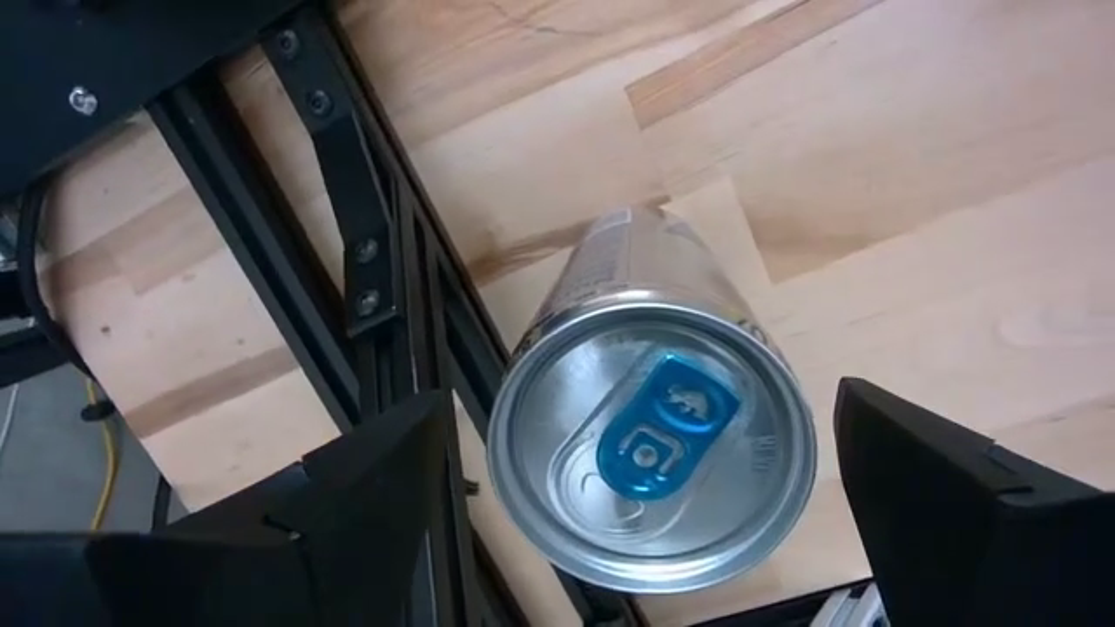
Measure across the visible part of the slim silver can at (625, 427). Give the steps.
True size ≈ 5.3 cm
Edges: (507, 510), (764, 331)
Size in pixels = √((764 − 507)² + (510 − 331)²) = 313 px
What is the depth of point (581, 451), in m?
0.093
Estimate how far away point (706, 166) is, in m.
0.203
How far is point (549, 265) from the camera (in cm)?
22.1
